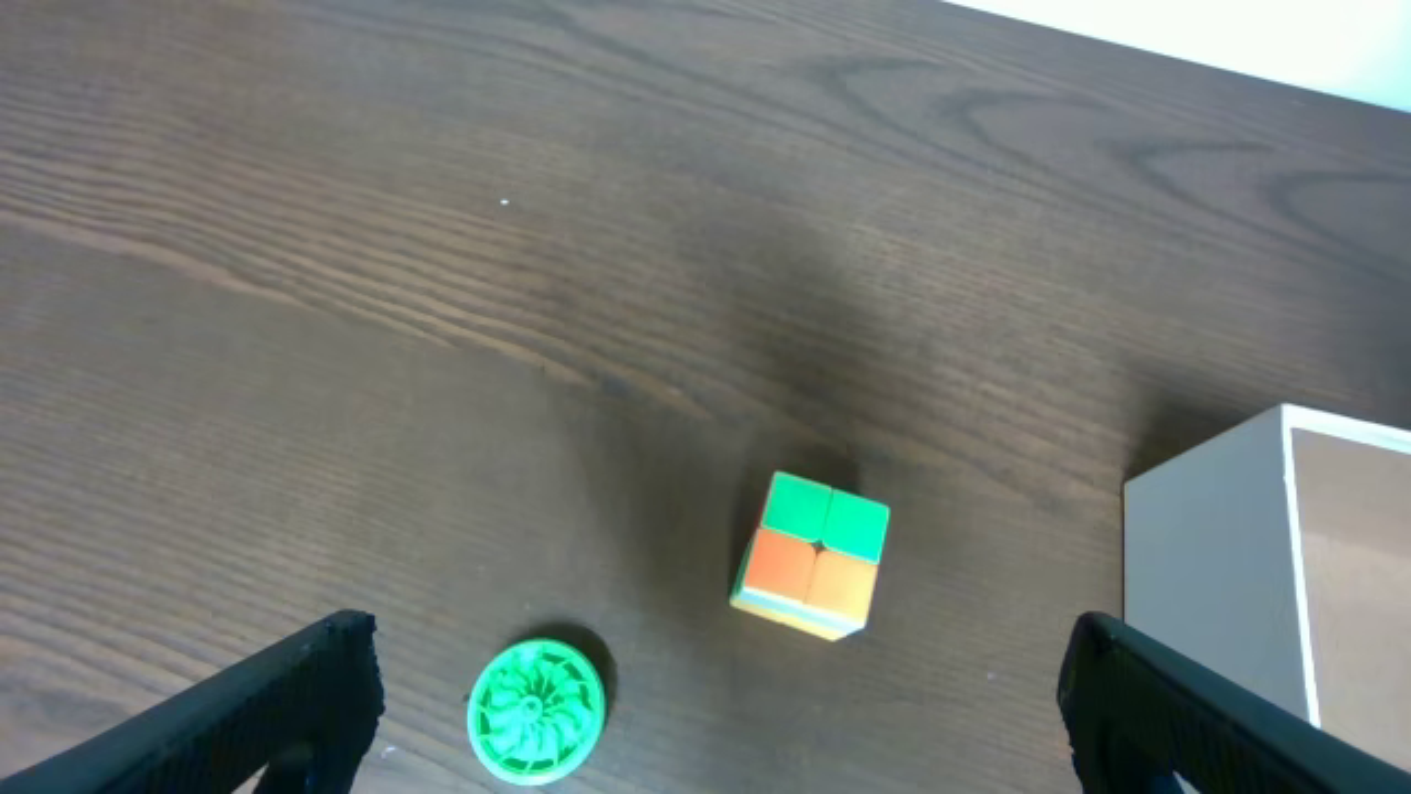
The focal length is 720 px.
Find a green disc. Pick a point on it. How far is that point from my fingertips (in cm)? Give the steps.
Where the fingertips would meet: at (704, 651), depth ~ 9.5 cm
Green disc: at (536, 709), depth ~ 27.2 cm
Ahead = object depth - fingertip depth = 27.2 - 9.5 = 17.7 cm
Right of the fingertips ~ -6.6 cm
Down from the fingertips ~ 8.5 cm
Straight-line distance = sqrt(ahead**2 + right**2 + down**2) = sqrt(17.7**2 + (-6.6)**2 + 8.5**2) = 20.7 cm
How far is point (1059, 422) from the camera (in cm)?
36.5
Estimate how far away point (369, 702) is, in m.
0.095
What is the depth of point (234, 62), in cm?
42.4
